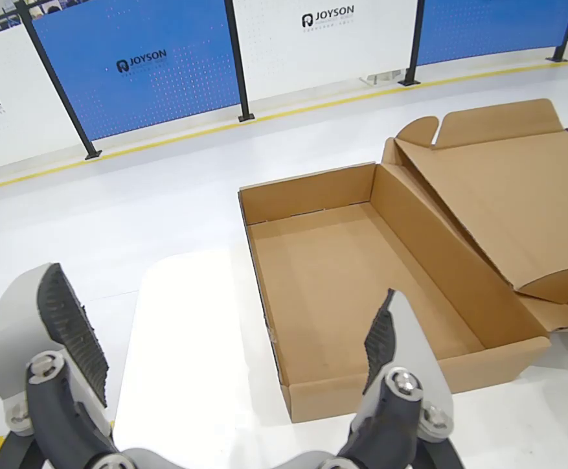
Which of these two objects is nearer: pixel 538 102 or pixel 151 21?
pixel 538 102

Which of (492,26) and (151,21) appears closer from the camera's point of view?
(151,21)

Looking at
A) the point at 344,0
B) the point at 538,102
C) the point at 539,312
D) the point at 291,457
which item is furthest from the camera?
the point at 344,0

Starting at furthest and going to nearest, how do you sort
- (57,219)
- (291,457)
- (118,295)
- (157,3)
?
(157,3) → (57,219) → (118,295) → (291,457)

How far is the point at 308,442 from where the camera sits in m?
0.256

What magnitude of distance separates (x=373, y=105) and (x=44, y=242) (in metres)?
2.649

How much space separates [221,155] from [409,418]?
243.6 cm

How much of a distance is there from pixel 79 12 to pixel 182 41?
2.556 ft

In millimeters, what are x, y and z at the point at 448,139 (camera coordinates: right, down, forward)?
(249, -143, 541)

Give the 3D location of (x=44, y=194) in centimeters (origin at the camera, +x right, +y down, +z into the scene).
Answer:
(-183.1, -34.0, 213.0)

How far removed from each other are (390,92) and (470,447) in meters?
3.082

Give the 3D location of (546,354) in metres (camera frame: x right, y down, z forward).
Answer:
(0.251, 0.114, 0.319)

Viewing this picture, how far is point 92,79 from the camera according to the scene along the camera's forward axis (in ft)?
7.951

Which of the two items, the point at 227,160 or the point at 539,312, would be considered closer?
the point at 539,312

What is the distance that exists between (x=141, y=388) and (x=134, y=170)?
2356 millimetres

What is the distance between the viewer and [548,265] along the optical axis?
1.119ft

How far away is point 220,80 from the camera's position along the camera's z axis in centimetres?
281.3

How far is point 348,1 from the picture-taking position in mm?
2591

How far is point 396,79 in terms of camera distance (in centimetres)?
312.4

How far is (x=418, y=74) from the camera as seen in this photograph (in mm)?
3156

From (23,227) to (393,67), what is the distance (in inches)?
126.67

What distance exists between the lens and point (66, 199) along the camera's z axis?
2049mm

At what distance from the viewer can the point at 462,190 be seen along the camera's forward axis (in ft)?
1.453
